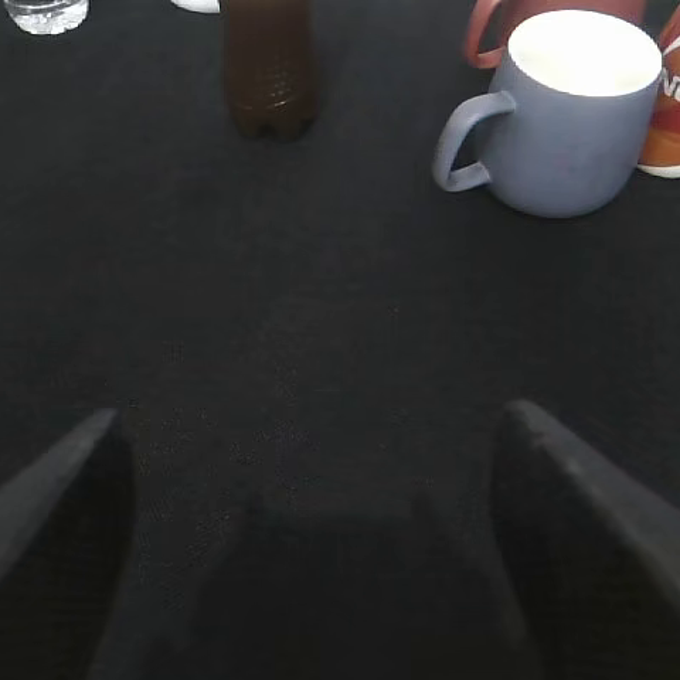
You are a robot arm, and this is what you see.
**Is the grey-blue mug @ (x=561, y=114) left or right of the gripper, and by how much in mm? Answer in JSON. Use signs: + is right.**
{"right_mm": 118}

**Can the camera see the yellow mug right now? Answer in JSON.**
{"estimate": false}

